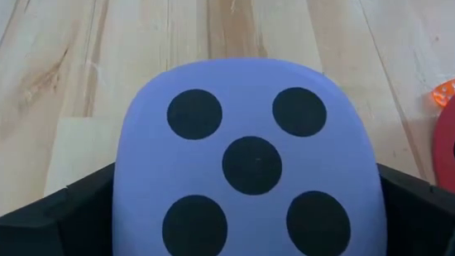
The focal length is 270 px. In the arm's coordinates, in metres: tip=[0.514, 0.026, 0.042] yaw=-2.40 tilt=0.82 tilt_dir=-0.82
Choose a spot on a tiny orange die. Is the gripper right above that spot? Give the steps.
Tiny orange die: pixel (444, 91)
Going straight down, the gripper lands at: (242, 164)
Error right in the image ≈ 0.137 m
Error up in the image ≈ 0.061 m
Image right, in the arm's axes = (cos(yaw), sin(yaw)) = (cos(-2.40), sin(-2.40)) = (-0.737, -0.675)
Image up, in the arm's axes = (-sin(yaw), cos(yaw)) = (0.675, -0.737)
Move = error right × image right + error up × image up = 0.137 × (-0.737, -0.675) + 0.061 × (0.675, -0.737) = (-0.060, -0.137) m
Target = tip + move = (0.514, 0.026) + (-0.060, -0.137) = (0.454, -0.111) m
Length of the move = √((-0.060)² + (-0.137)²) = 0.150 m
Lined up (within 0.02 m)? 0.150 ≥ 0.02, so no
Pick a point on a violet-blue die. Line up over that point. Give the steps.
Violet-blue die: pixel (248, 169)
Going straight down, the gripper lands at: (242, 164)
Error right in the image ≈ -0.002 m
Error up in the image ≈ -0.012 m
Image right, in the arm's axes = (cos(yaw), sin(yaw)) = (cos(-2.40), sin(-2.40)) = (-0.737, -0.675)
Image up, in the arm's axes = (-sin(yaw), cos(yaw)) = (0.675, -0.737)
Move = error right × image right + error up × image up = -0.002 × (-0.737, -0.675) + (-0.012) × (0.675, -0.737) = (-0.007, 0.010) m
Target = tip + move = (0.514, 0.026) + (-0.007, 0.010) = (0.507, 0.036) m
Length of the move = √((-0.007)² + 0.010²) = 0.012 m
Already lined up (within 0.02 m)? 0.012 < 0.02, so yes
